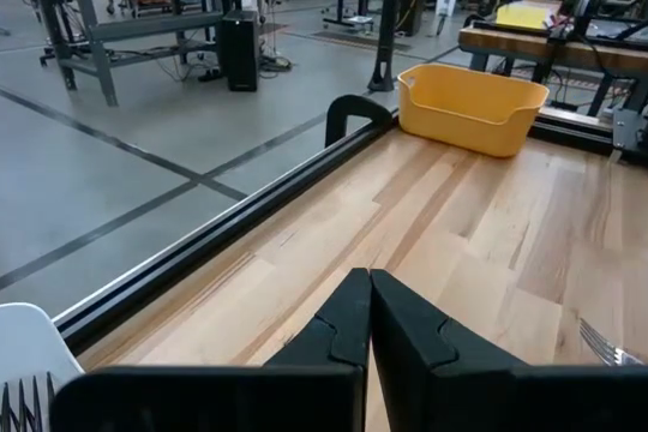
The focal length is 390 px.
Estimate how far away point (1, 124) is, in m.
2.67
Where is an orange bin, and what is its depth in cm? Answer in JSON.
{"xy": [473, 125], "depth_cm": 53.7}
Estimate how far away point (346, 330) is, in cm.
6.8
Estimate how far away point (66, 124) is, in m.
2.73
